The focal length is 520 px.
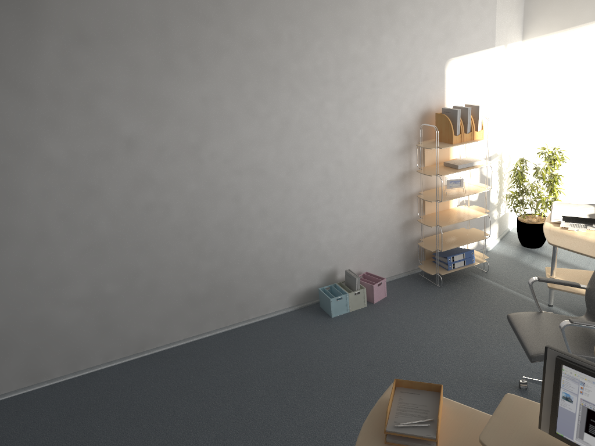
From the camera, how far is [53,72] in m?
3.55

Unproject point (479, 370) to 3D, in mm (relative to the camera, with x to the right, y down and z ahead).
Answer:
(1337, 1089, 3795)

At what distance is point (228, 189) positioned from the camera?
4.30 m

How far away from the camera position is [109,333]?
4245 millimetres

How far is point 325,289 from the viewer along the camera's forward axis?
4.80 m

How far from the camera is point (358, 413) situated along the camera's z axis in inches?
138

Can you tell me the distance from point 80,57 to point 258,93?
134 centimetres

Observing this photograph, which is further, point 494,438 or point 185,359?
point 185,359

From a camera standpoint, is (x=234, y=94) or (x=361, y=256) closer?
(x=234, y=94)

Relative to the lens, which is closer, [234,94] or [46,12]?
[46,12]

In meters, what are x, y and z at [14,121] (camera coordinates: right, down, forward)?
(-1.95, -0.70, 3.54)

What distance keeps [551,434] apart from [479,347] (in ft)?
7.15

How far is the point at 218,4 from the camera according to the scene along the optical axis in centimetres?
386

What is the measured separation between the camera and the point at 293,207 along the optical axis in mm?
4596

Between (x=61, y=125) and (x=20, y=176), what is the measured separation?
463 mm

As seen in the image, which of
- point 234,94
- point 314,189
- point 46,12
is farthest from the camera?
point 314,189

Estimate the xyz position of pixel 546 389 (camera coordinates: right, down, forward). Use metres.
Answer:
(0.93, 0.62, 1.92)

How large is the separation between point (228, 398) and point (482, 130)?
3216 mm

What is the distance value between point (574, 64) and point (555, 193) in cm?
133

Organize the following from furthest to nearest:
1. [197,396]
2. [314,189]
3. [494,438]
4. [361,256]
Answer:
[361,256]
[314,189]
[197,396]
[494,438]

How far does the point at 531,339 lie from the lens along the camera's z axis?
3.19 meters

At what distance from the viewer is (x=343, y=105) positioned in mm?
4508

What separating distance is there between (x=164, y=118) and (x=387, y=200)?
2235mm
